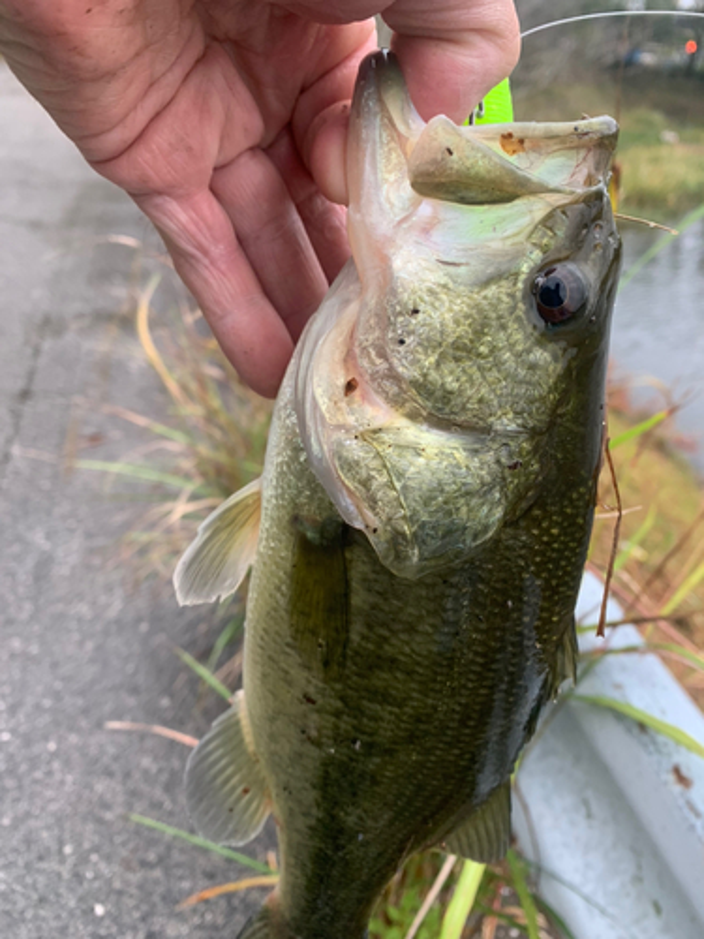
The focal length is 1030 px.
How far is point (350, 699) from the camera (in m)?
0.263
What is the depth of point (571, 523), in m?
0.252
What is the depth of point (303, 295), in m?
0.316
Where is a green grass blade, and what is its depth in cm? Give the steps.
Position in the image: (201, 844)
Edges: (130, 815), (273, 872)
Size in pixels = sqrt((273 - 130)**2 + (872 - 815)**2) = 154 px
True size ~ 5.5 cm
Depth = focal length * true size / size in pixels = 1030 * 5.5 / 154 = 36.8 cm
